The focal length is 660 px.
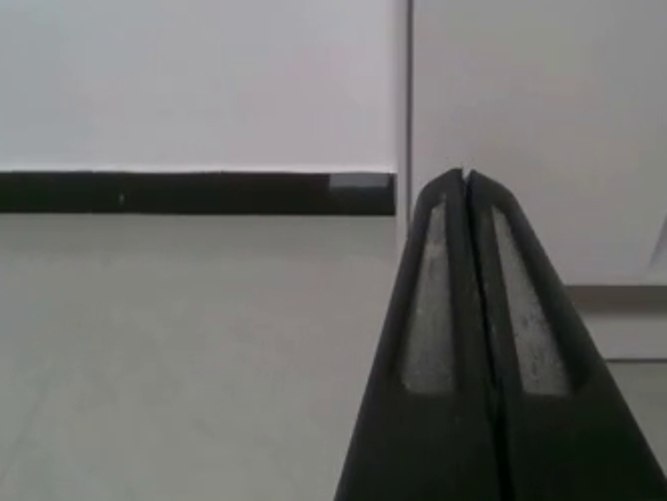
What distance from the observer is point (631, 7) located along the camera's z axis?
1.613 ft

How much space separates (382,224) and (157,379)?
1.231ft

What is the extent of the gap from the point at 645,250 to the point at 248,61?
0.54 meters

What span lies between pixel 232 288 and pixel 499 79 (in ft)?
1.67

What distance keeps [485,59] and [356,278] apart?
44.2 cm

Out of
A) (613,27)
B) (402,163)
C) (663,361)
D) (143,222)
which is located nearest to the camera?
(613,27)

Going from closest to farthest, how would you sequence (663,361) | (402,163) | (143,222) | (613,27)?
(613,27)
(402,163)
(663,361)
(143,222)

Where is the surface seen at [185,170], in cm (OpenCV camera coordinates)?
(-21.1, -11.7, 97.0)

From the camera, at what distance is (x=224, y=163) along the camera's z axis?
962mm

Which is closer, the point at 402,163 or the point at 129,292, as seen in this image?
the point at 402,163

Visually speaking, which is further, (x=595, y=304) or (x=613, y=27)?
(x=595, y=304)

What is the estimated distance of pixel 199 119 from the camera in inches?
36.25

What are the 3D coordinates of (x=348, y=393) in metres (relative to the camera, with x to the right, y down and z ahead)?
(0.020, 0.172, 0.800)

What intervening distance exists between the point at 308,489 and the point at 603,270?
15.74 inches

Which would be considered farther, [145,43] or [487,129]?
[145,43]

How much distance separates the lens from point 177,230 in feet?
3.27

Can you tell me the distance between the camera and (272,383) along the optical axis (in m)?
0.82

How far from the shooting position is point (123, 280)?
0.94 m

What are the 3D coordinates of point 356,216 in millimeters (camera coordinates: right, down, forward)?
(36, -52, 992)

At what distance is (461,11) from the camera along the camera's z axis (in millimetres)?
505

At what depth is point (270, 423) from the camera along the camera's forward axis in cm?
78.1

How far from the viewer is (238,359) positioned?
842 mm

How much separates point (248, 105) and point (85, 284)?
1.090ft
